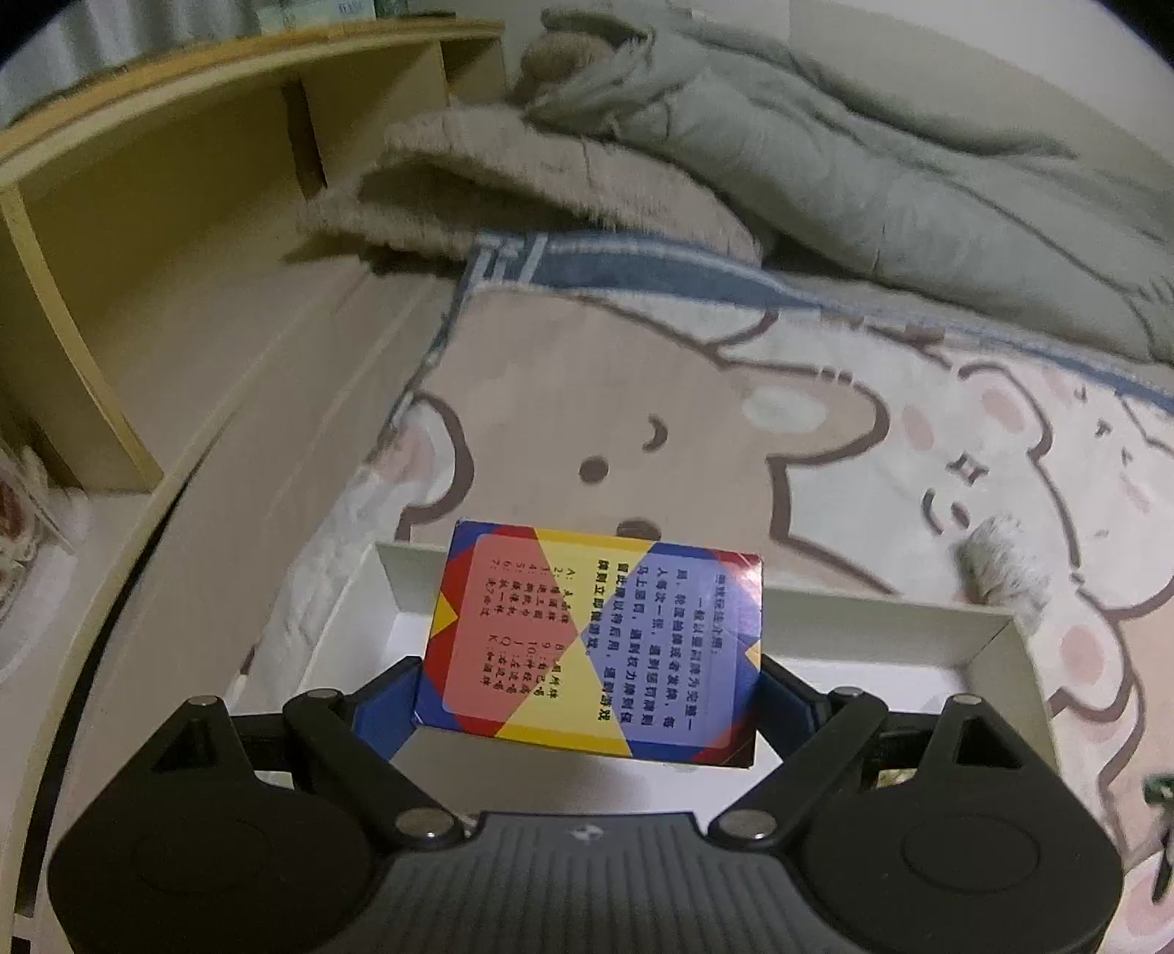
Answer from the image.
**Question:** If this photo were flipped left-to-right, on which side would the white shallow box at (915, 654) appear, right or left?
(A) right (B) left
**Answer:** B

**Question:** Which way should a virtual pan shift the view, right or left, so that the white shallow box at (915, 654) drifts toward the centre?
(A) right (B) left
**Answer:** A

